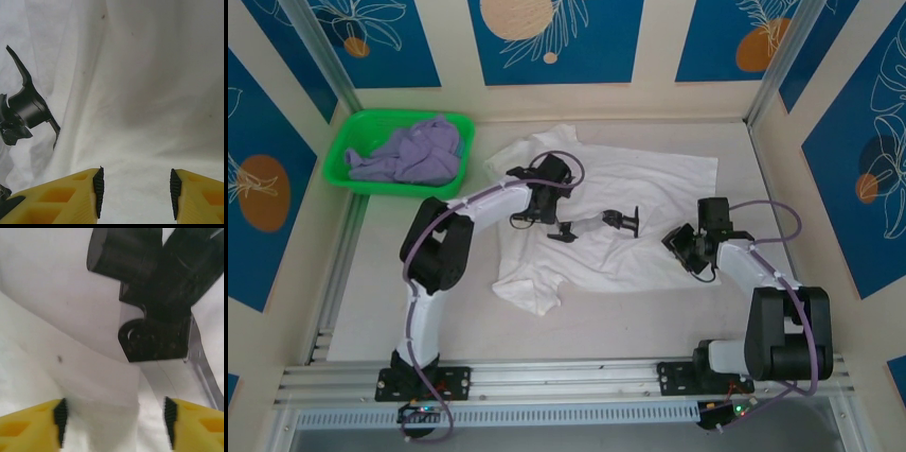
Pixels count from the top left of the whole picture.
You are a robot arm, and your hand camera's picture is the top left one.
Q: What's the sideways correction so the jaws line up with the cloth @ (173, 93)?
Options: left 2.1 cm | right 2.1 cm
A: right 2.1 cm
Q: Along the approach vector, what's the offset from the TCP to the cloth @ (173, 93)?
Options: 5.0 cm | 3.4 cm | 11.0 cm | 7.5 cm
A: 3.4 cm
